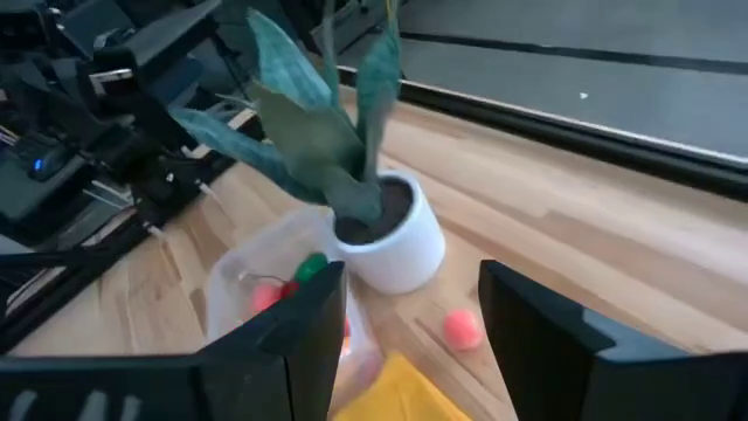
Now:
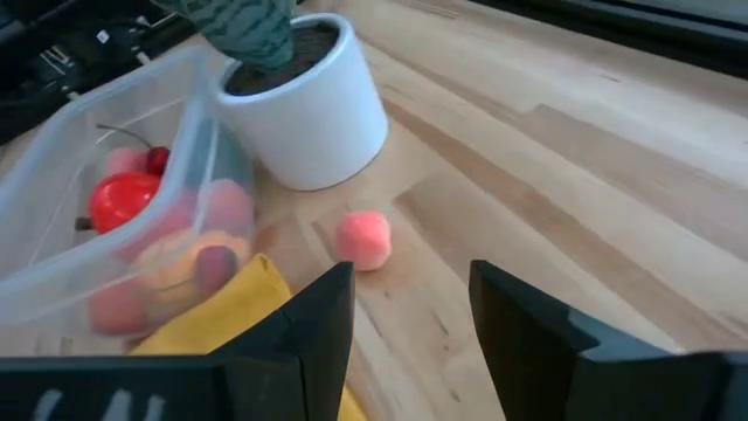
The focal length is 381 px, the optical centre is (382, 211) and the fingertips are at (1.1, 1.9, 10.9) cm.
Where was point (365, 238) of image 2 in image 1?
[465, 329]
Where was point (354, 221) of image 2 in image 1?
[455, 318]
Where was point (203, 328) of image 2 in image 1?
[371, 409]
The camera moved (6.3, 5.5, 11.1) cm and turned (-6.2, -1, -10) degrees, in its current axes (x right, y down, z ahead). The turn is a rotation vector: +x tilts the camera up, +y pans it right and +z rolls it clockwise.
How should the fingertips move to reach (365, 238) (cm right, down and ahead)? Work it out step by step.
Match in image 1: (465, 329)
Lens distortion: small
With the camera's turn undone = (465, 329) rotated by (6.2, 1, 10) degrees = (452, 298)
Shift in x = 452 - 365 = 87 px
Pixels from centre = 452 - 382 = 70 px
Depth = (focal length * move right - pixels from centre * move ahead) / shift = (381 * 6.3 - 70 * 11.1) / 87 = (2400.3 - 777) / 87 = 1623.3 / 87 = 18.7 cm
Right of the camera = (x - centre x) * depth / focal length = (365 - 382) * 18.7 / 381 = -0.8 cm
Down from the camera = (y - centre y) * depth / focal length = (238 - 211) * 18.7 / 381 = 1.3 cm
From the fingertips = (right, down, depth) - fingertips = (-0.8, 1.3, 18.7) - (1.1, 1.9, 10.9) = (-1.9, -0.6, 7.8) cm
Between the fingers? no
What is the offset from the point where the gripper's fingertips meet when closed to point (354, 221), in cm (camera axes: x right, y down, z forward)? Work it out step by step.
Match in image 1: (455, 318)
Lens distortion: small
With the camera's turn undone = (455, 318) rotated by (6.2, 1, 10) degrees = (444, 286)
Shift in x = 444 - 354 = 90 px
Pixels from centre = 444 - 382 = 62 px
Depth = (focal length * move right - pixels from centre * move ahead) / shift = (381 * 6.3 - 62 * 11.1) / 90 = (2400.3 - 688.2) / 90 = 1712.1 / 90 = 19.0 cm
Right of the camera = (x - centre x) * depth / focal length = (354 - 382) * 19.0 / 381 = -1.4 cm
Down from the camera = (y - centre y) * depth / focal length = (221 - 211) * 19.0 / 381 = 0.5 cm
From the fingertips = (right, down, depth) - fingertips = (-1.4, 0.5, 19.0) - (1.1, 1.9, 10.9) = (-2.5, -1.4, 8.1) cm
Between the fingers? no
